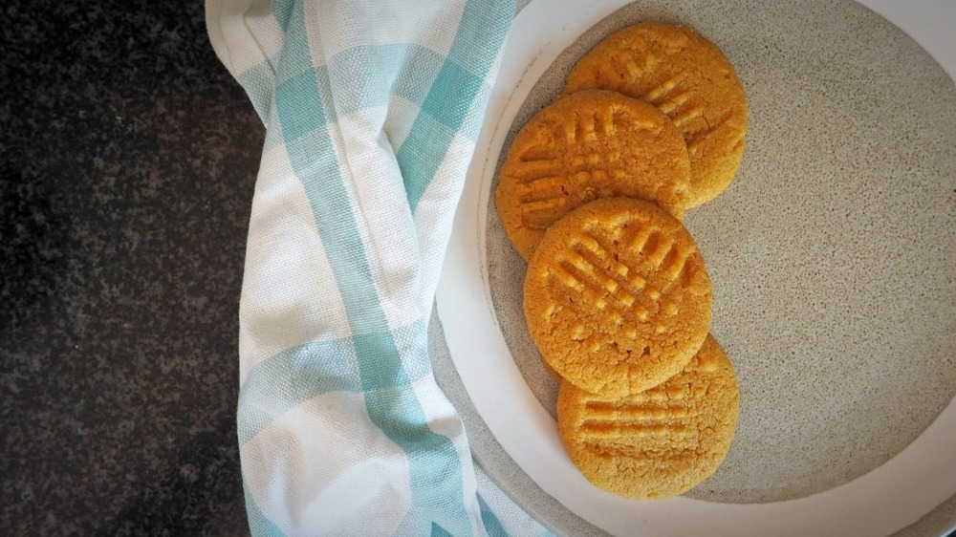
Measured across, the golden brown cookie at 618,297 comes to 6.4 cm.
